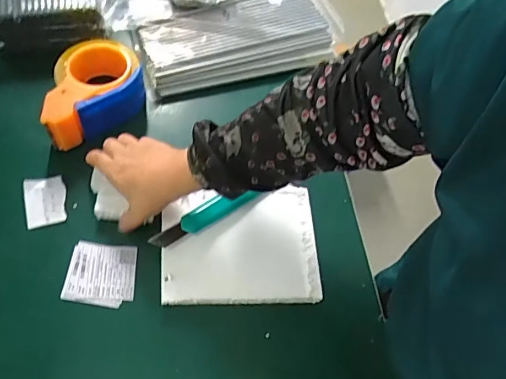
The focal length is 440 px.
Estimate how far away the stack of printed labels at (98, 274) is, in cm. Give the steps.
Edge pixels: (66, 271), (135, 279)
Actual size ≈ 7.5 cm
Size in pixels = √((135 − 66)² + (279 − 271)²) = 69 px
Distance from the camera = focal length × actual size ÷ size in pixels = 440 × 7.5 ÷ 69 = 47.8 cm
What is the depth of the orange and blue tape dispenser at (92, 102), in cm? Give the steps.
Edge pixels: (94, 39), (94, 142)
Actual size ≈ 12.7 cm
Size in pixels = 142 − 39 = 103 px
Distance from the camera = focal length × actual size ÷ size in pixels = 440 × 12.7 ÷ 103 = 54.3 cm
